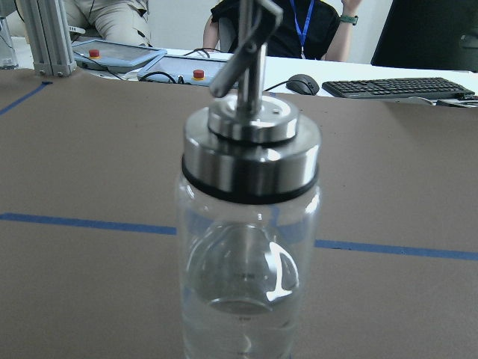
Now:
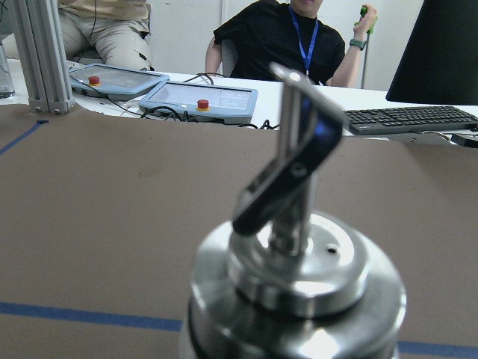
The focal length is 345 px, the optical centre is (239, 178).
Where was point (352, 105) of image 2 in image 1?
[343, 77]
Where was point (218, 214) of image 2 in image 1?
hidden
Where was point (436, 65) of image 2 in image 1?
[417, 29]
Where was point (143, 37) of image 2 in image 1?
[142, 15]
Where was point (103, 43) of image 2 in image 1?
[102, 20]
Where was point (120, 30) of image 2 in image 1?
[119, 8]
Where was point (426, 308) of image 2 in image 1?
[383, 222]
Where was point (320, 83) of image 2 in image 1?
[314, 59]
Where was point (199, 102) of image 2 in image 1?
[195, 72]
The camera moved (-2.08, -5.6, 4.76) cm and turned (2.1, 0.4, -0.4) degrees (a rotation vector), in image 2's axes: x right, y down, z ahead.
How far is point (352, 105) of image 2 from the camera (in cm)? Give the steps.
Same point in image 1: (343, 77)
Lens distortion: small
Without the rotation = (343, 77) rotated by (-2.1, -0.4, 0.4) degrees = (340, 91)
Disparity in y = 91 − 105 = -14 px
Pixels from centre = 91 − 178 = -87 px
Depth = (focal length × move down − pixels from centre × move ahead) ÷ disparity = (345 × (-5.6) − (-87) × 4.76) ÷ (-14) = (-1932 − (-414.12)) ÷ (-14) = -1517.88 ÷ (-14) = 108.4 cm
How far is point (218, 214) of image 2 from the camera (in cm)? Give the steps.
Same point in image 1: hidden, so can't triangulate
Estimated depth ≈ 39.4 cm
